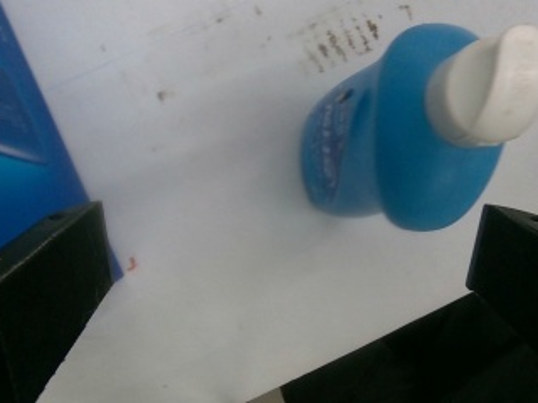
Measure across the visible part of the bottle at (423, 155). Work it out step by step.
Real size ≈ 8.1 cm
Edges: (422, 229), (426, 26)
Size in pixels = √((426 - 422)² + (229 - 26)²) = 203 px
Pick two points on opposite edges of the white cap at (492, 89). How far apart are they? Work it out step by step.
Real size ≈ 3.1 cm
Edges: (474, 42), (510, 137)
Size in pixels = √((510 - 474)² + (137 - 42)²) = 102 px
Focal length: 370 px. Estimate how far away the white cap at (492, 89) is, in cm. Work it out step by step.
Distance from the camera = focal length · real size / size in pixels = 370 · 3.1 / 102 = 11.2 cm
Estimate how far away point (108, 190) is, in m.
0.287
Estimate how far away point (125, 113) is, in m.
0.286
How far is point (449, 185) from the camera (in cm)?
13.8
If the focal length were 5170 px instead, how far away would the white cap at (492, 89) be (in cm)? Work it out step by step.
Distance from the camera = focal length · real size / size in pixels = 5170 · 3.1 / 102 = 157.1 cm
